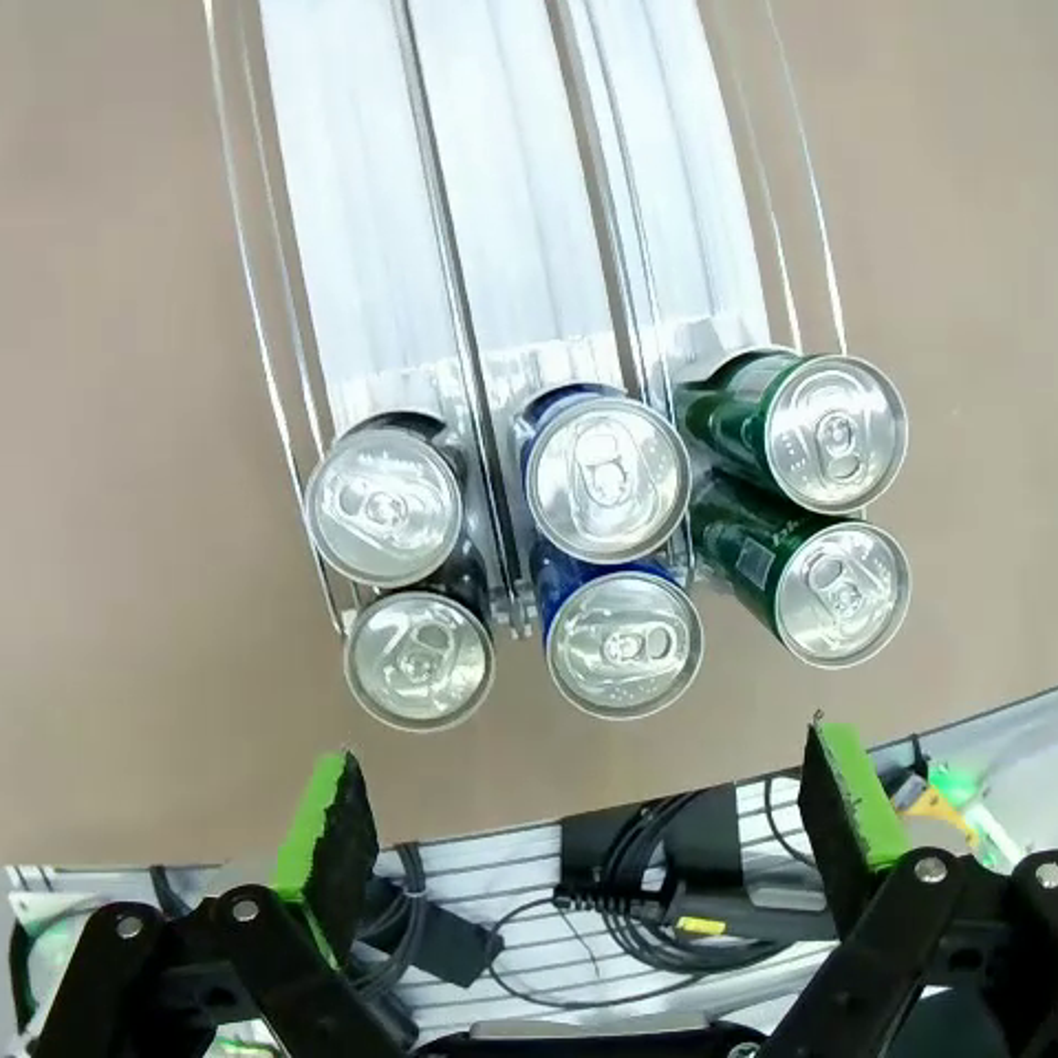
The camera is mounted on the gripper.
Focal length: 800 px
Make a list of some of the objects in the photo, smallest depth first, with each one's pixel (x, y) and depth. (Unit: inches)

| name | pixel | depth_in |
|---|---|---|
| green soda can | [823, 433] | 9.5 |
| blue soda can | [607, 477] | 9.5 |
| blue soda can | [620, 642] | 9.9 |
| green soda can | [834, 591] | 10.0 |

